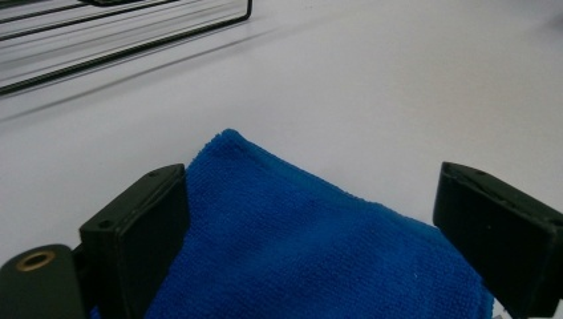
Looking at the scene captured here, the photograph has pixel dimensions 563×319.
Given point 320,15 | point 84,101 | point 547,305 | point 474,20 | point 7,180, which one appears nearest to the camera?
point 547,305

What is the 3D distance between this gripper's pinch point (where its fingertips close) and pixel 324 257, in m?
0.040

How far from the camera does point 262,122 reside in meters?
0.197

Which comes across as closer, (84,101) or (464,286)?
(464,286)

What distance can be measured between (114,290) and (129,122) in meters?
0.147

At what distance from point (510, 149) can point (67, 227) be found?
11.19 inches

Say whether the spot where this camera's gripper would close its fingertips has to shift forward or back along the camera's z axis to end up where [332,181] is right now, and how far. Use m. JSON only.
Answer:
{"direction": "forward", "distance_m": 0.062}

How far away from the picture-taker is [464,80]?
25.3 cm

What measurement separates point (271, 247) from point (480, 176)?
85mm

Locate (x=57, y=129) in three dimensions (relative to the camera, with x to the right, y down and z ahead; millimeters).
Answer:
(-137, -18, 174)

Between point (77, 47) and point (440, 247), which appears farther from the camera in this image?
point (77, 47)

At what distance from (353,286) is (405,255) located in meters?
0.025

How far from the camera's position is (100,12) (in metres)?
0.250

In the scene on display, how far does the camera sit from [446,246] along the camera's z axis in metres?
0.124

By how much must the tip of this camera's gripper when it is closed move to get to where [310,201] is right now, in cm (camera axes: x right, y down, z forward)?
(0.5, 1.4, 3.4)

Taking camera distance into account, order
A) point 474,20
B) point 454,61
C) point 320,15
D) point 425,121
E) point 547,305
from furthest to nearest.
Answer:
point 474,20, point 320,15, point 454,61, point 425,121, point 547,305

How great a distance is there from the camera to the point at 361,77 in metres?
0.238

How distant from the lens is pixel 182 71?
0.716ft

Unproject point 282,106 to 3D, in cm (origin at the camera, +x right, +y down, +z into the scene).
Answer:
(0.0, -3.8, 20.8)

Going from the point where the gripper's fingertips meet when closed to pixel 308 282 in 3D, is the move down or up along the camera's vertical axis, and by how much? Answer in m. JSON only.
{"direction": "down", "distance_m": 0.045}

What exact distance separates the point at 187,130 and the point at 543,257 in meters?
0.174

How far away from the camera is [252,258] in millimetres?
119

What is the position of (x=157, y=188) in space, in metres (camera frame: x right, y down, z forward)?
(-0.033, 0.008, 0.077)

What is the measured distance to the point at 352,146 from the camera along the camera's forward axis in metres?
0.193

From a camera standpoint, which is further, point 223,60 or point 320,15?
point 320,15

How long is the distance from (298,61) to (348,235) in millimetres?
164

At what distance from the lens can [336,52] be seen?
0.838ft
